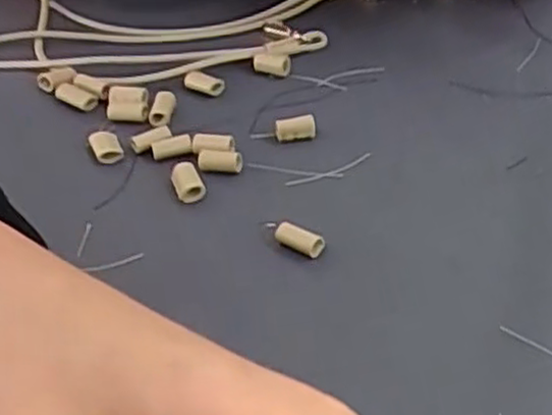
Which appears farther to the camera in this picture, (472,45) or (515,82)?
(472,45)

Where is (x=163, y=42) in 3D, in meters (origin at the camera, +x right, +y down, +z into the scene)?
(-0.071, -0.105, 0.483)

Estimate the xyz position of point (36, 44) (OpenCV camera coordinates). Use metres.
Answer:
(-0.150, -0.102, 0.481)

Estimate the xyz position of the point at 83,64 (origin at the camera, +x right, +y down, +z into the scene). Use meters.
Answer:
(-0.112, -0.083, 0.443)

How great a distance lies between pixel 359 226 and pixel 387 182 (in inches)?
1.09

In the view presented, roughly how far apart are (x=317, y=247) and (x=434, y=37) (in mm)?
199

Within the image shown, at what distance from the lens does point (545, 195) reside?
0.371 m

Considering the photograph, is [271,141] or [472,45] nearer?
[271,141]

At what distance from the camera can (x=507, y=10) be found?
46.1 cm

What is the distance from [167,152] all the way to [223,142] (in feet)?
0.097

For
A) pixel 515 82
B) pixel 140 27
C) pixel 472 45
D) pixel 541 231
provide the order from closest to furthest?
pixel 541 231 < pixel 515 82 < pixel 472 45 < pixel 140 27

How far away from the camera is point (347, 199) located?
380mm

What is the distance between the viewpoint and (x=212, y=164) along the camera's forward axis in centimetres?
38.1

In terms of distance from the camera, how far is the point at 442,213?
0.385m

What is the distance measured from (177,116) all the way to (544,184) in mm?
206

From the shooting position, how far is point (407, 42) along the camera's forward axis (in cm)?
45.8

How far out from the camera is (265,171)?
0.379 m

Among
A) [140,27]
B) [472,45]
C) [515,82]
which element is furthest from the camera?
[140,27]

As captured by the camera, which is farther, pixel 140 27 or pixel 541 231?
pixel 140 27

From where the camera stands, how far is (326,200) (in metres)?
0.379

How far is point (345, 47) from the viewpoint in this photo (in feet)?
1.528

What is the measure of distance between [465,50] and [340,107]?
86 millimetres

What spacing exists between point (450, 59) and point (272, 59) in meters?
0.105
